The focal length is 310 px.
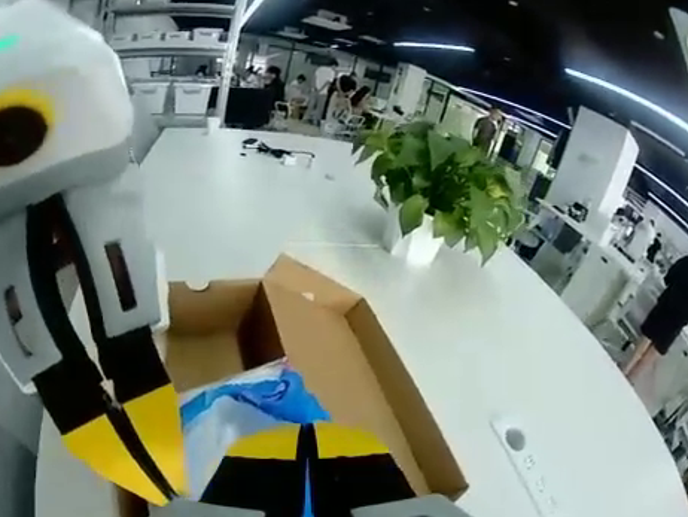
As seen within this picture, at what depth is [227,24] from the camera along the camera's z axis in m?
2.821

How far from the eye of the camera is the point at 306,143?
4.829ft

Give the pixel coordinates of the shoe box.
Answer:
(368,365)

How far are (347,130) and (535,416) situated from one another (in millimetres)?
5599

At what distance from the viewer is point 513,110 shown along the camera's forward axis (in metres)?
5.025

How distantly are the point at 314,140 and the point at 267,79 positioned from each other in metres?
4.123

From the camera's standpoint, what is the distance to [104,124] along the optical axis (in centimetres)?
7.2

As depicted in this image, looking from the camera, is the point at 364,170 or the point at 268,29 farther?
the point at 268,29

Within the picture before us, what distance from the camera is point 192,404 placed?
125mm

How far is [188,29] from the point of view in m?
2.411

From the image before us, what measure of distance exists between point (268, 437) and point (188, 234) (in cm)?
55.7

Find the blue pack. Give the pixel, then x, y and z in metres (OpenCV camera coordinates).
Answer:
(261, 408), at (-0.039, 0.072, 0.135)

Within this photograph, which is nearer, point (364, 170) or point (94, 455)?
point (94, 455)

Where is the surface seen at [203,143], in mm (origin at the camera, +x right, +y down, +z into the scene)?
(-558, -482, 1130)

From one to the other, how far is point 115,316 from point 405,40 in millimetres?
6386

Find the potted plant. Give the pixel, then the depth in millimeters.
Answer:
(443, 181), 552 millimeters

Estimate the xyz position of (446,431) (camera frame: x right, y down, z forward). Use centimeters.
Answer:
(13.8, 21.7, 34.5)

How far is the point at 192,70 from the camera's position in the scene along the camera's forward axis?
3603 mm

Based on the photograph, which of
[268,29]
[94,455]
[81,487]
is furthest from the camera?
[268,29]

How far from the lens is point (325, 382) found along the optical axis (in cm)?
29.9
